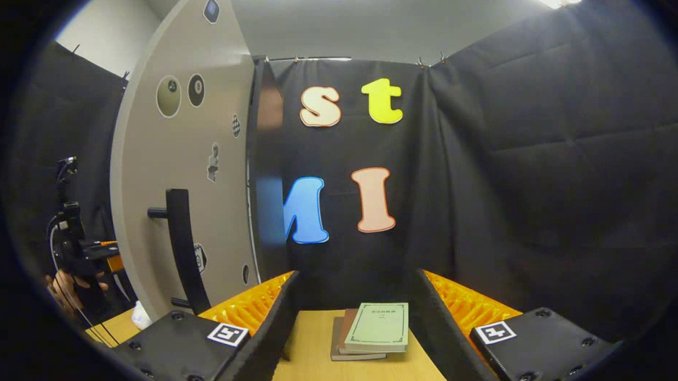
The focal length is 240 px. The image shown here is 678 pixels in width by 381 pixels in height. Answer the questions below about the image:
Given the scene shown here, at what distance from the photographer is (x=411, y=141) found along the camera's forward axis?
3.260 ft

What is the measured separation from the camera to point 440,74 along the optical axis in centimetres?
100.8

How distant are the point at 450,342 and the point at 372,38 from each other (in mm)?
1687

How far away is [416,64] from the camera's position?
1.130 metres

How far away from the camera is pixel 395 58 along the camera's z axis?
1.220 meters

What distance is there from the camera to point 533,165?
557 mm

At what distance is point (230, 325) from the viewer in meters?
0.073

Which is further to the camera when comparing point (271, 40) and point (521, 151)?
point (271, 40)

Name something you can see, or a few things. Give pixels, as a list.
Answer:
- door handle (180, 245)

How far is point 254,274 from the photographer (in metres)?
0.433

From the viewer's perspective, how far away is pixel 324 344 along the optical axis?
0.606 meters

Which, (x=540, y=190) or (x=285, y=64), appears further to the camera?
(x=285, y=64)

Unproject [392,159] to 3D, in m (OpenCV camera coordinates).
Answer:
(0.229, -0.150, 0.967)

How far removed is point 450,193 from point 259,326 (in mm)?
941

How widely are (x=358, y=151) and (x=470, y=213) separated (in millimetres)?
545

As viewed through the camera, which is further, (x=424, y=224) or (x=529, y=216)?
(x=424, y=224)

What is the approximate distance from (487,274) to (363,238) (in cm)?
52.3

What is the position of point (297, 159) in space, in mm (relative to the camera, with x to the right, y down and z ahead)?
(-172, -142, 931)
